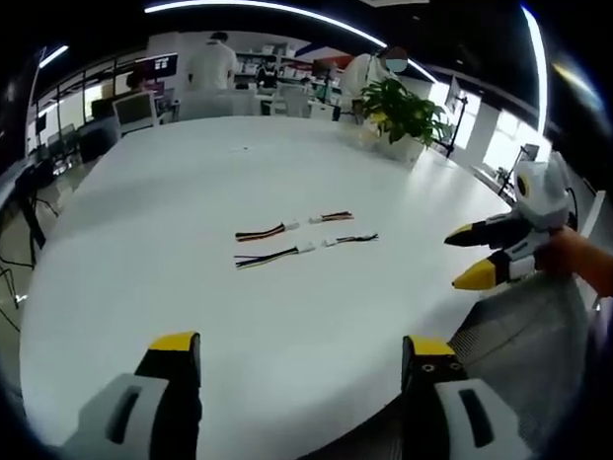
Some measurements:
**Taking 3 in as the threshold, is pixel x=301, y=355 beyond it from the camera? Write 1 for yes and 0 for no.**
1

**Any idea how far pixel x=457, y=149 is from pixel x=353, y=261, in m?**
5.719

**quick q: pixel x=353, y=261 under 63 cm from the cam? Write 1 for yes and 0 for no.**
1

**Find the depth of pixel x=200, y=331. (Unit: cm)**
15.5

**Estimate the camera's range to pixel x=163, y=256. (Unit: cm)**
20.9

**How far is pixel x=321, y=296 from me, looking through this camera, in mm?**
212

